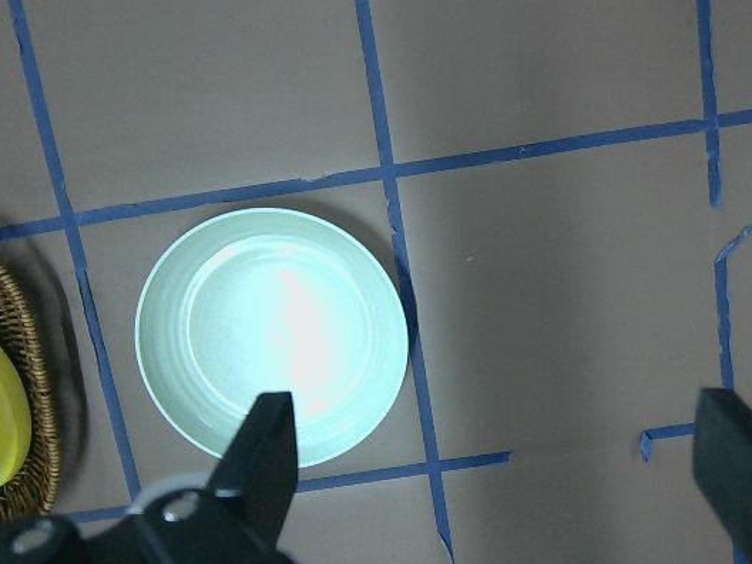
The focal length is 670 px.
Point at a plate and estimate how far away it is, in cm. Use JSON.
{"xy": [265, 299], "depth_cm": 49.7}
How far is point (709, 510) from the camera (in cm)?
54.5
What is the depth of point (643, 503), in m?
0.542
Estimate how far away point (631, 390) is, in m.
0.523
